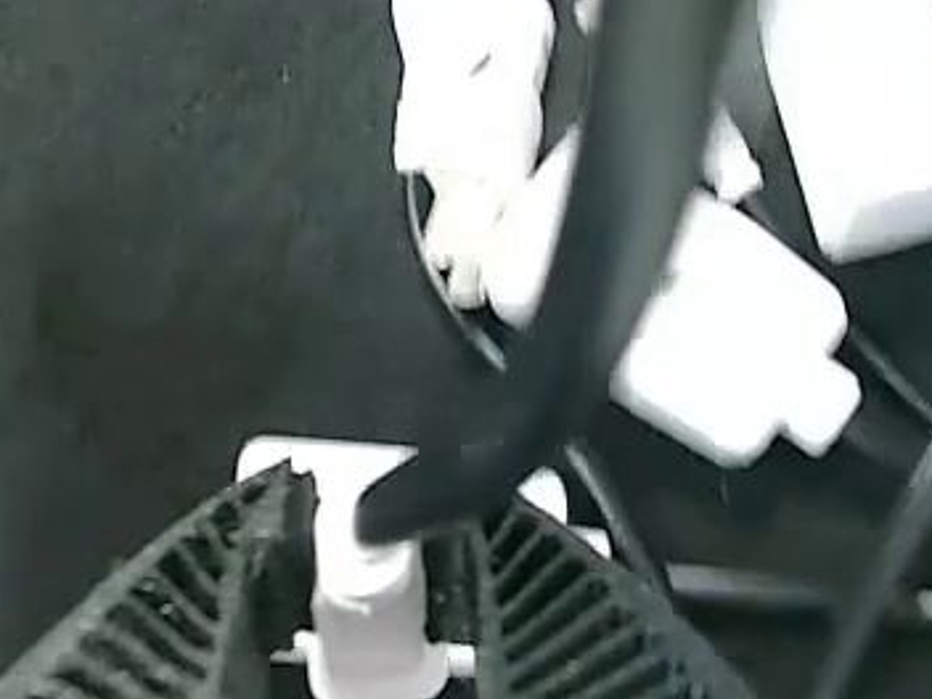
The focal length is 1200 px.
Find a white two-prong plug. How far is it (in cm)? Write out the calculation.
Pixel: (469, 14)
Edges: (404, 77), (544, 69)
Apparent span = √((544 − 404)² + (77 − 69)²) = 140 px
Real span ≈ 2.5 cm
Distance from the camera = focal length × real span / apparent span = 1200 × 2.5 / 140 = 21.4 cm
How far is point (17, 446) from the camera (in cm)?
21.6
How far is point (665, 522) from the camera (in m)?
0.189
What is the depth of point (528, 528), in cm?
12.0
